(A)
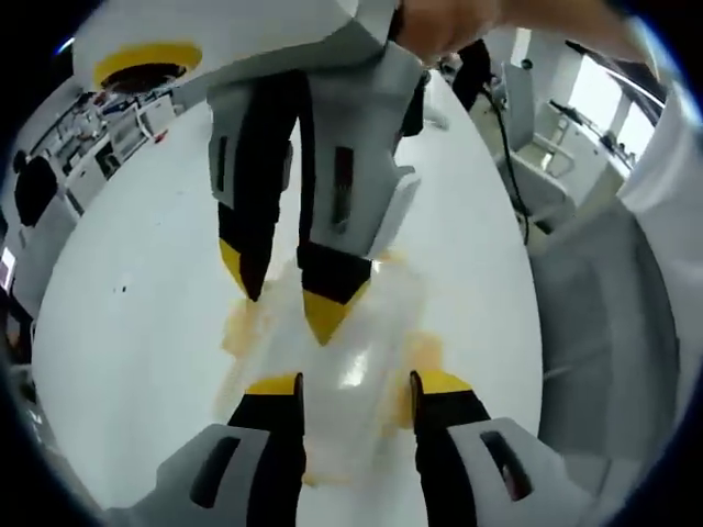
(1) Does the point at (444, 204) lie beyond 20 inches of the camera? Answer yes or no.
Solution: no
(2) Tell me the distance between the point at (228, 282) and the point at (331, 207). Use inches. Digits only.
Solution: 9.0
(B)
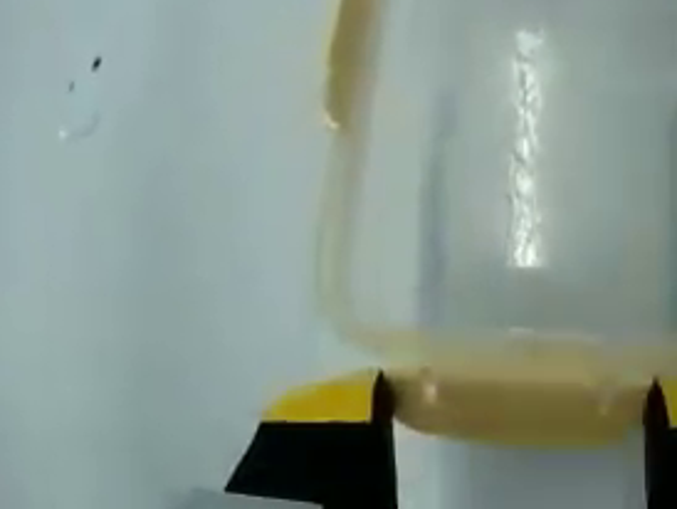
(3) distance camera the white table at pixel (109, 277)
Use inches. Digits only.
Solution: 12.6
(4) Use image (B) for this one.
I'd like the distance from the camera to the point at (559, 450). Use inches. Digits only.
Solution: 7.6
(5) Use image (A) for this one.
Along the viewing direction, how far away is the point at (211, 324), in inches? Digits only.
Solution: 8.5
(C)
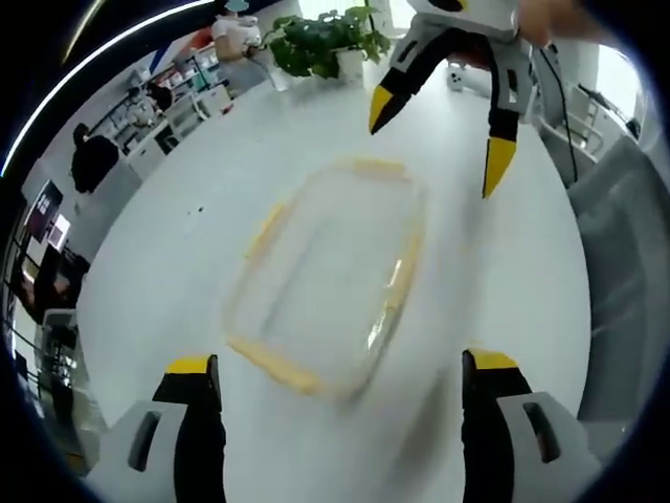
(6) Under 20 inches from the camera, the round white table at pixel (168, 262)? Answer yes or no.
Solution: yes
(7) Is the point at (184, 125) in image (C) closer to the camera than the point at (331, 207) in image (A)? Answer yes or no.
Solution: no
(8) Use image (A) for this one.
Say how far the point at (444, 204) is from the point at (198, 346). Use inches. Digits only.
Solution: 14.8
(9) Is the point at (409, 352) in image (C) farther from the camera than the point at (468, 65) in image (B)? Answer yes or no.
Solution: no
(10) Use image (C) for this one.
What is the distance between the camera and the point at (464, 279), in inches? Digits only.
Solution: 7.3
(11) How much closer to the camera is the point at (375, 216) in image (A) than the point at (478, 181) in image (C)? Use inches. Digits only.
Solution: 7.0
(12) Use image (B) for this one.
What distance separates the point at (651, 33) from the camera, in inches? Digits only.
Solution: 6.6
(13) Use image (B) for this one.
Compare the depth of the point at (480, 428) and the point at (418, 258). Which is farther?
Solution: point at (418, 258)
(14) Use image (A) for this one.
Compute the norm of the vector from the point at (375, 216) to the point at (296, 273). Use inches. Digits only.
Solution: 7.9
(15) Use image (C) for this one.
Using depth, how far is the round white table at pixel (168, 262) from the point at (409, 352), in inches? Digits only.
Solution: 14.5
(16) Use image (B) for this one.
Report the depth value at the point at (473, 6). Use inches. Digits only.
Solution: 8.0
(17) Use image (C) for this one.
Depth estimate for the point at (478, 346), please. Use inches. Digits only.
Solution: 5.9
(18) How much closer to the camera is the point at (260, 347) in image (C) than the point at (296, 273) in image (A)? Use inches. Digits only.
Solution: 2.5
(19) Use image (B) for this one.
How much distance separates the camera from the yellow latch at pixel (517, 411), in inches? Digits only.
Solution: 4.5
